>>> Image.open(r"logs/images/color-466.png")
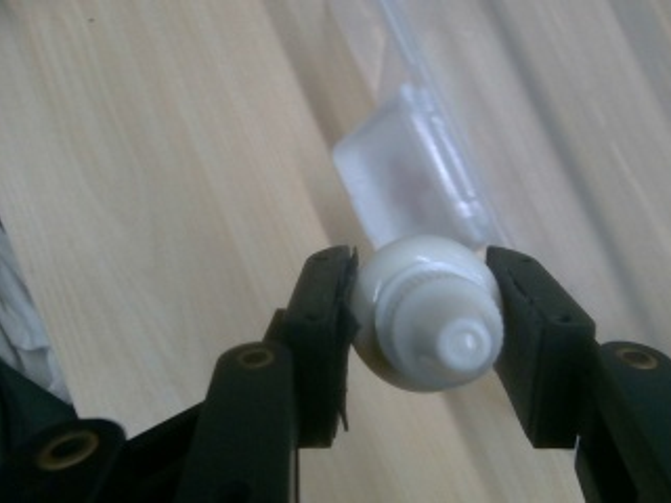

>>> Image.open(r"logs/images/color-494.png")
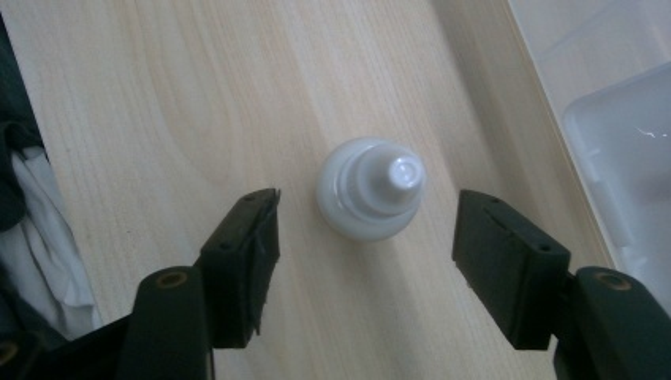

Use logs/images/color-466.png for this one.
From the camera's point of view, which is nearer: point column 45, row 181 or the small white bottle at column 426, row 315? The small white bottle at column 426, row 315.
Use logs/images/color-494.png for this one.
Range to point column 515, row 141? 15.6 cm.
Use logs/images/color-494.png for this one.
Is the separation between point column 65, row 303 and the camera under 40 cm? Yes.
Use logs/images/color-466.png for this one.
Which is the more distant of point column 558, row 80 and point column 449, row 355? Point column 558, row 80.
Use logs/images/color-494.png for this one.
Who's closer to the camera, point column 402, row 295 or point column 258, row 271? Point column 258, row 271.
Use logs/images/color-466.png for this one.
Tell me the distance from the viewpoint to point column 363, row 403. 24.9 cm.
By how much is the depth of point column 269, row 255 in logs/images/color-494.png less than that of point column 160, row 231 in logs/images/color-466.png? 16.8 cm.
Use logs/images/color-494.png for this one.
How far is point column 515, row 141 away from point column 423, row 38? 6.3 cm.
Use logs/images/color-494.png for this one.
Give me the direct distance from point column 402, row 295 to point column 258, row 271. 8.8 cm.
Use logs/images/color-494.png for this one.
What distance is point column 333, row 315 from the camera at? 14.4 cm.
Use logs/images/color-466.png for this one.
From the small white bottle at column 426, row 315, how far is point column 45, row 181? 25.7 cm.
